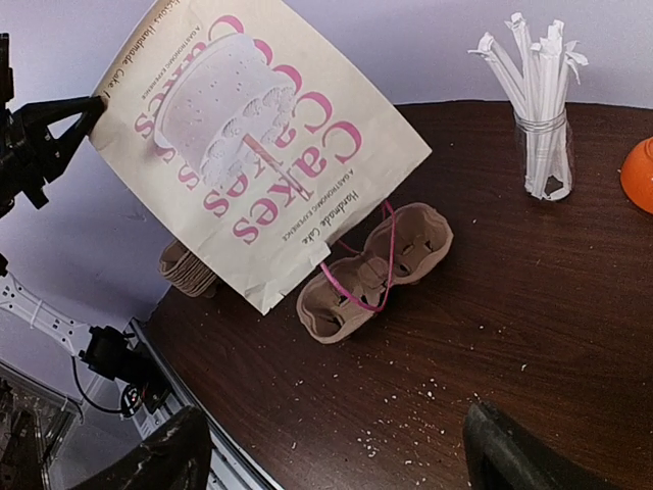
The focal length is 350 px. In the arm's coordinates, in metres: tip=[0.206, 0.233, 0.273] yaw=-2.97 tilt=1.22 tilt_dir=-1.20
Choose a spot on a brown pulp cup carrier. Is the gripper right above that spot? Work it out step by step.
Brown pulp cup carrier: pixel (330, 316)
Where the gripper would land: (471, 468)
Offset right in the picture ≈ -0.135 m
Offset up in the picture ≈ 0.205 m
Picture right, in the arm's axes = (cos(yaw), sin(yaw)) = (cos(-2.97), sin(-2.97)) = (-0.985, -0.171)
Picture up, in the arm's axes = (-sin(yaw), cos(yaw)) = (0.171, -0.985)
Move = offset right × picture right + offset up × picture up = -0.135 × (-0.985, -0.171) + 0.205 × (0.171, -0.985) = (0.168, -0.179) m
New position = tip + move = (0.206, 0.233) + (0.168, -0.179) = (0.374, 0.054) m
Length of the move = √(0.168² + (-0.179)²) = 0.245 m
Lined up (within 0.02 m)? 0.245 ≥ 0.02, so no
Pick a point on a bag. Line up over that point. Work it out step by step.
Bag: pixel (243, 130)
Where the gripper would land: (471, 468)
Offset right in the picture ≈ -0.078 m
Offset up in the picture ≈ 0.233 m
Picture right, in the arm's axes = (cos(yaw), sin(yaw)) = (cos(-2.97), sin(-2.97)) = (-0.985, -0.171)
Picture up, in the arm's axes = (-sin(yaw), cos(yaw)) = (0.171, -0.985)
Move = offset right × picture right + offset up × picture up = -0.078 × (-0.985, -0.171) + 0.233 × (0.171, -0.985) = (0.117, -0.216) m
New position = tip + move = (0.206, 0.233) + (0.117, -0.216) = (0.323, 0.017) m
Length of the move = √(0.117² + (-0.216)²) = 0.246 m
Already lined up (within 0.02 m)? 0.246 ≥ 0.02, so no
